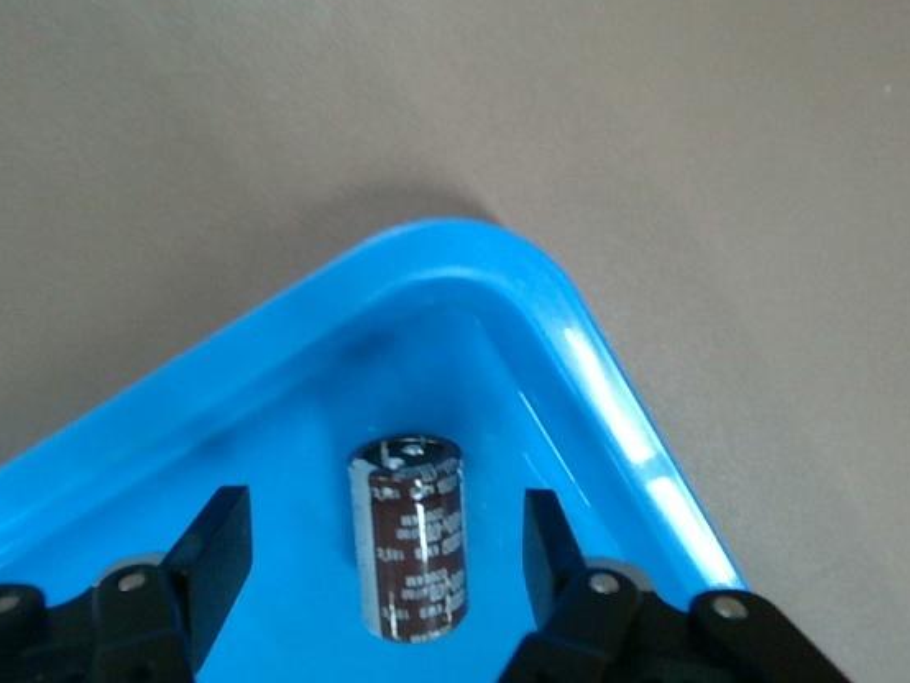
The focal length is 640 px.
Would you say the blue tray seen at (585, 339) is left or right of the gripper? Tell me briefly. Right, I think.
Robot, how far up or down in your own frame do you need to shift to line up with the blue tray seen at (585, 339), in centimeters? Tell me briefly. Nudge it 5.3 centimetres up.
